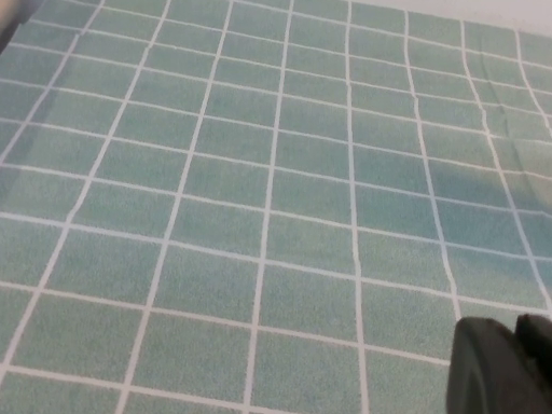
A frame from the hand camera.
[request] Work out how far the spot at <113, 228> is from the camera's viewpoint.
[reply] Approximately 28.7 cm
[request] Is the spot at <101, 359> or the spot at <433, 133> the nearer one?
[reply] The spot at <101, 359>
[request] Please report the distance between the lens and the spot at <435, 123>.
[reply] Approximately 38.7 cm
[request] Find which of the spot at <166, 261> and the spot at <223, 183> lies farther from the camera.
[reply] The spot at <223, 183>
[request] What distance separates the spot at <223, 183> from the spot at <101, 359>?
[reply] Approximately 11.1 cm
[request] What's the depth of the spot at <14, 236> in this frame?
[reply] Approximately 27.5 cm
